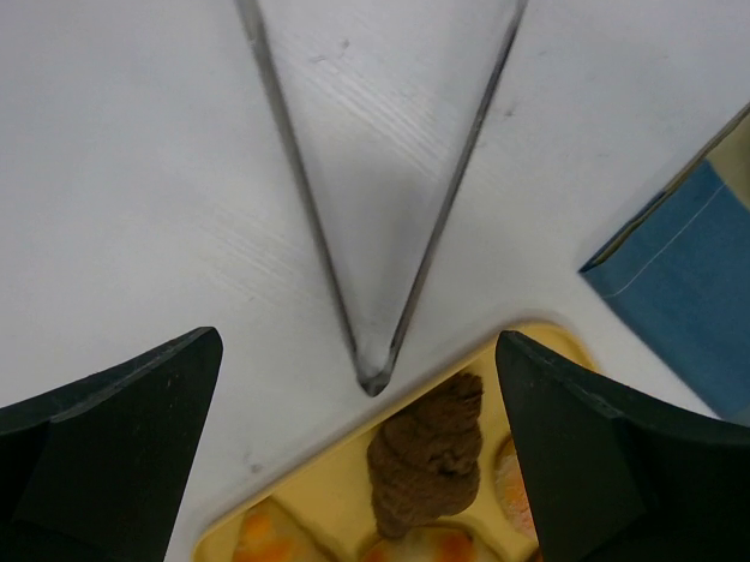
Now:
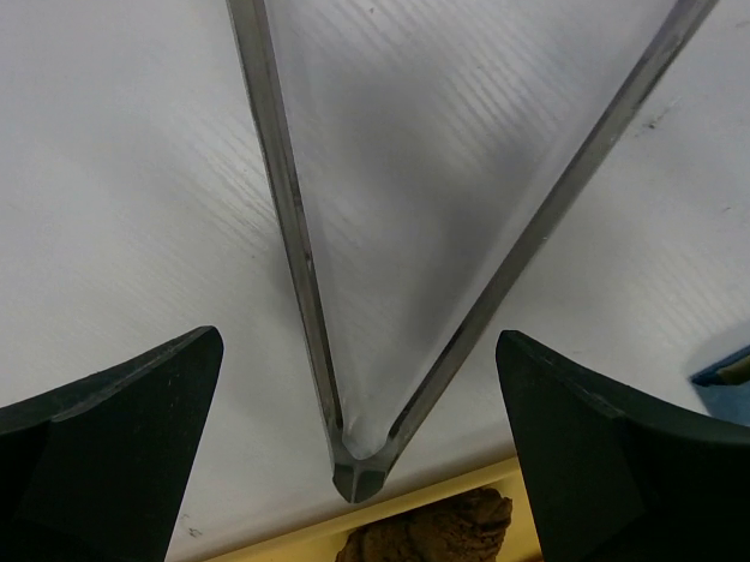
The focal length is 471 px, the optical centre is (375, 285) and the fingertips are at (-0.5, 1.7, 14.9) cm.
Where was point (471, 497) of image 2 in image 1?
[452, 381]
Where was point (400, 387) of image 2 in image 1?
[391, 313]
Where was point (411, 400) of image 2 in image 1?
[399, 321]
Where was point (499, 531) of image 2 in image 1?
[477, 398]
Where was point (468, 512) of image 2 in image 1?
[453, 390]
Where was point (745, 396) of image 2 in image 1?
[611, 271]
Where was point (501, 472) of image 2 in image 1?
[470, 358]
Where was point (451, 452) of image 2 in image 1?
[434, 356]
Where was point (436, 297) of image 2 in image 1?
[400, 244]
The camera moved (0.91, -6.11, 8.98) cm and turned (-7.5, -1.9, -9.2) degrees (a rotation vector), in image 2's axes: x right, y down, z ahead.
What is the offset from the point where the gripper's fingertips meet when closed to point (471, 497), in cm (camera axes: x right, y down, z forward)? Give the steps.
Match in image 1: (452, 381)
Lens distortion: small
With the camera's turn undone = (452, 381) rotated by (7.5, 1.9, 9.2) degrees = (455, 331)
Shift in y = 331 - 497 = -166 px
Pixels from centre = 331 - 285 = 46 px
Depth = (focal length * move down - pixels from centre * move ahead) / shift = (471 * (-6.11) - 46 * 8.98) / (-166) = (-2877.81 - 413.08) / (-166) = -3290.89 / (-166) = 19.8 cm
Right of the camera = (x - centre x) * depth / focal length = (471 - 375) * 19.8 / 471 = 4.0 cm
Down from the camera = (y - centre y) * depth / focal length = (497 - 285) * 19.8 / 471 = 8.9 cm
Offset = (right, down, depth) - fingertips = (4.0, 8.9, 19.8) - (-0.5, 1.7, 14.9) = (4.5, 7.2, 4.9) cm
Would closing now pinch that exact spot? no
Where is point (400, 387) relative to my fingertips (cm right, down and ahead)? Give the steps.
Match in image 1: (391, 313)
Lens distortion: small
With the camera's turn undone = (391, 313) rotated by (7.5, 1.9, 9.2) degrees = (407, 255)
Shift in y = 255 - 387 = -132 px
Pixels from centre = 255 - 285 = -30 px
Depth = (focal length * move down - pixels from centre * move ahead) / shift = (471 * (-6.11) - (-30) * 8.98) / (-132) = (-2877.81 - (-269.4)) / (-132) = -2608.41 / (-132) = 19.8 cm
Right of the camera = (x - centre x) * depth / focal length = (400 - 375) * 19.8 / 471 = 1.1 cm
Down from the camera = (y - centre y) * depth / focal length = (387 - 285) * 19.8 / 471 = 4.3 cm
Offset = (right, down, depth) - fingertips = (1.1, 4.3, 19.8) - (-0.5, 1.7, 14.9) = (1.6, 2.6, 4.9) cm
Would closing now pinch that exact spot? no
